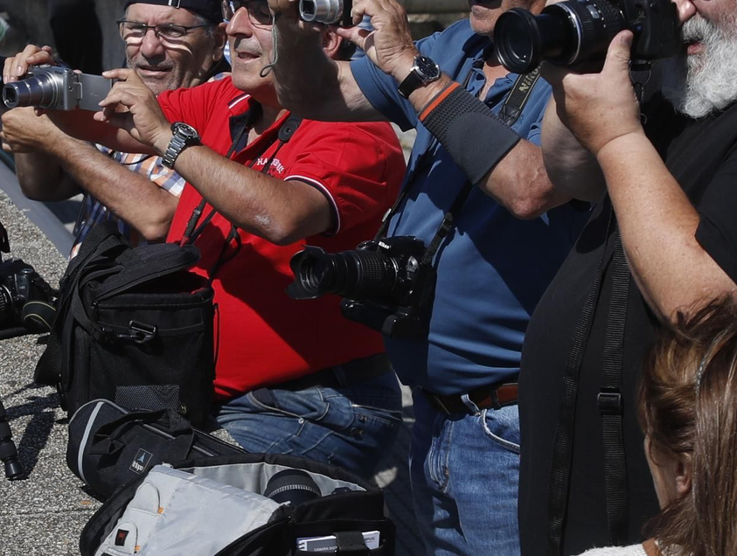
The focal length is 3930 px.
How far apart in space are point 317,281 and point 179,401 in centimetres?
106

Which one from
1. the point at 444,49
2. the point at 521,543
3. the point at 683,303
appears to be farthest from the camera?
the point at 444,49

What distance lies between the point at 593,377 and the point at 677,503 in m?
1.01

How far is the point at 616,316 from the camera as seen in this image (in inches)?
225

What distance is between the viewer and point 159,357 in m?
8.02

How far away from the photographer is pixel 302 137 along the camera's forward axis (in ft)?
26.6

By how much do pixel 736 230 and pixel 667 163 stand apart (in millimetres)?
526

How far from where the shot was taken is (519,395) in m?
6.34

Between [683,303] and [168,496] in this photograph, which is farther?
[168,496]

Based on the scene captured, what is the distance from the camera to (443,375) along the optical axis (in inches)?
283

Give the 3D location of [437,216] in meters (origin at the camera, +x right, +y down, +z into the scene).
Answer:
(0.13, -0.11, 7.21)

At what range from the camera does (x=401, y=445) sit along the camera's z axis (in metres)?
8.80

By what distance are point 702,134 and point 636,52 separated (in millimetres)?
165

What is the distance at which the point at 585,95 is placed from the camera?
5.61 metres

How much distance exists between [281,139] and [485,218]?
3.86 ft

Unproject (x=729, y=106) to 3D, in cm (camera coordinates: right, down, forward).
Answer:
(52, -25, 564)

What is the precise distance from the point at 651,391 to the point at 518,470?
204 cm

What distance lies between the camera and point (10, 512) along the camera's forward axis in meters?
7.97

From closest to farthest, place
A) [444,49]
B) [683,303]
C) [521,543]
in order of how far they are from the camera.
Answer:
1. [683,303]
2. [521,543]
3. [444,49]

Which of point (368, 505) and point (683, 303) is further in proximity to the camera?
point (368, 505)

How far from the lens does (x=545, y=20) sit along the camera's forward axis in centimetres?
564

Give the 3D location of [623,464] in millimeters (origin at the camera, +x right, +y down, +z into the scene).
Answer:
(373, 272, 5752)
